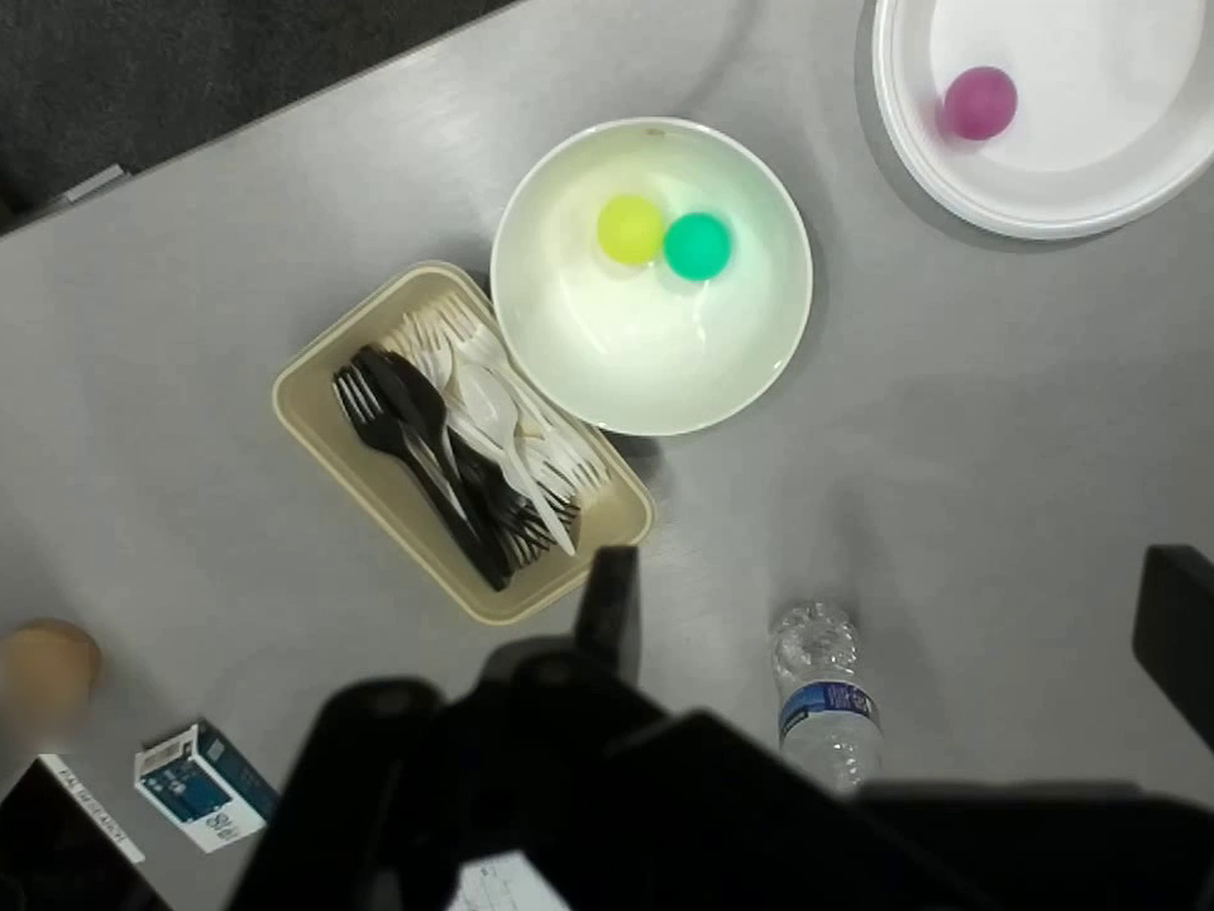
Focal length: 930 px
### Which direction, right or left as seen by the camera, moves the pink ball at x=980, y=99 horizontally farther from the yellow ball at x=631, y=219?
Right.

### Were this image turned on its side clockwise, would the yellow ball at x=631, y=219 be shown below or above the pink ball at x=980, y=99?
Above.

